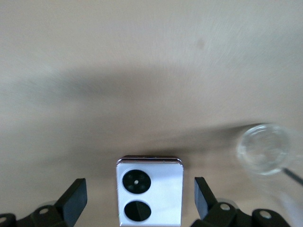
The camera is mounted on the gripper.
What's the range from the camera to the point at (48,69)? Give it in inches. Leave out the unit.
7.7
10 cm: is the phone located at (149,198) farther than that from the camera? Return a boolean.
True
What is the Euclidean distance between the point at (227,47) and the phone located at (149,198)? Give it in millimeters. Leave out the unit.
185
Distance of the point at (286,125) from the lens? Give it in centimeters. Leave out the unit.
20.2
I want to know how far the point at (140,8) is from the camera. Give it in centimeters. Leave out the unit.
17.8
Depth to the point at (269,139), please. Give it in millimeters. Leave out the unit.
207
